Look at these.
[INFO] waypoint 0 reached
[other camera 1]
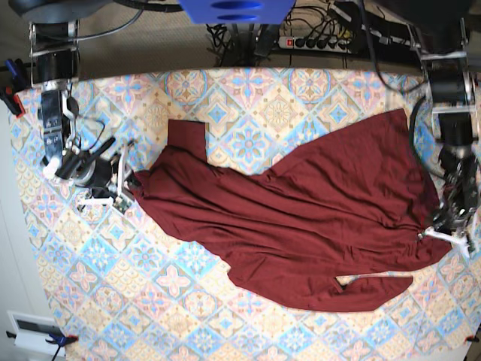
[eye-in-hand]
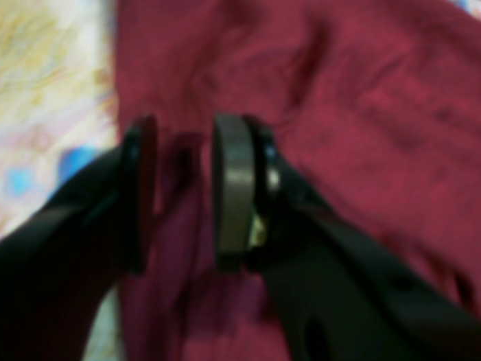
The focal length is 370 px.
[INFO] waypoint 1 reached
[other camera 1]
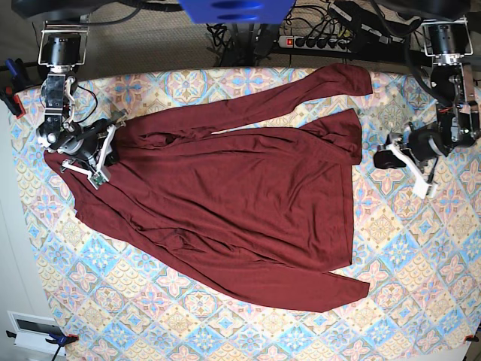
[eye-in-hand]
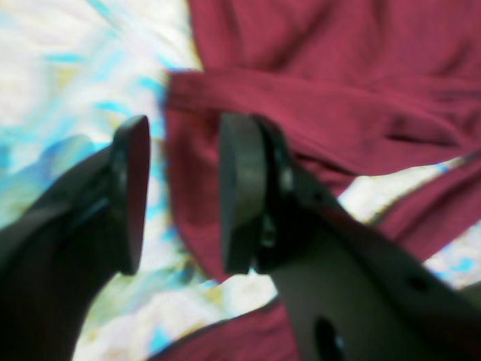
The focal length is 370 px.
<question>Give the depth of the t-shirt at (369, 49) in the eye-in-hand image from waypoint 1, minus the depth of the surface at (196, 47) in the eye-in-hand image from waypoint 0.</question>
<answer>6.7cm</answer>
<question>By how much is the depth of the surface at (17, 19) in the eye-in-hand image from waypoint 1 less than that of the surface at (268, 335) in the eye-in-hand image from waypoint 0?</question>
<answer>3.7cm</answer>
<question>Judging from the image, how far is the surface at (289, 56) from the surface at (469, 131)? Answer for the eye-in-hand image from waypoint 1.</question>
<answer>18.2cm</answer>
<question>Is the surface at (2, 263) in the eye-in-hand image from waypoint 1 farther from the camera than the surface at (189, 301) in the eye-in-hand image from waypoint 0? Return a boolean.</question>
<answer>false</answer>
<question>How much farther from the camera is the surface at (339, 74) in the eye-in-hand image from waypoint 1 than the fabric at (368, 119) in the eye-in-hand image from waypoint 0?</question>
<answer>4.9cm</answer>
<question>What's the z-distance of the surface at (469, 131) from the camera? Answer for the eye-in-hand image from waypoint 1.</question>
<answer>32.4cm</answer>
